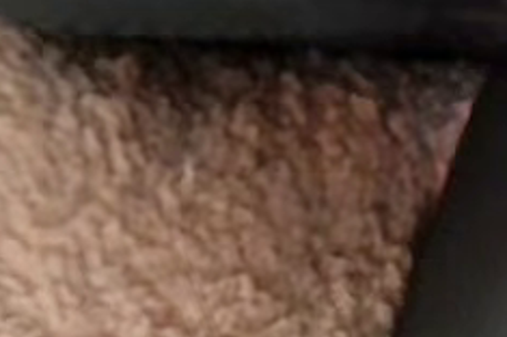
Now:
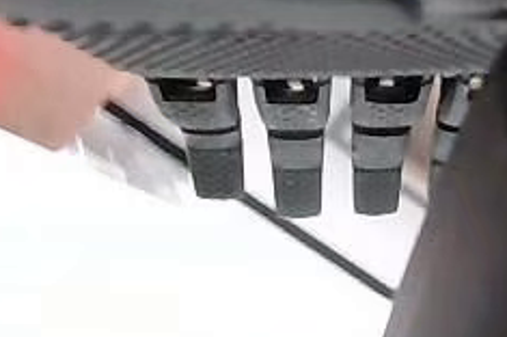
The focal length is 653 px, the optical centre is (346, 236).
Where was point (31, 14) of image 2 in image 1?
on the gripper
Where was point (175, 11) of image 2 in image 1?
on the gripper
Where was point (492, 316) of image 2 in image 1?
on the gripper
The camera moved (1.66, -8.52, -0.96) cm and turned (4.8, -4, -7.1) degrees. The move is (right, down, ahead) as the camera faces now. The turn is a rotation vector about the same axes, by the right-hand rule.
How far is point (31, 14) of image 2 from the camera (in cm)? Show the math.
Same point in image 1: it moves with the camera, so can't triangulate
Depth ≈ 6.7 cm
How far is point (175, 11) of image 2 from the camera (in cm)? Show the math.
Same point in image 1: it moves with the camera, so can't triangulate
Depth ≈ 6.8 cm
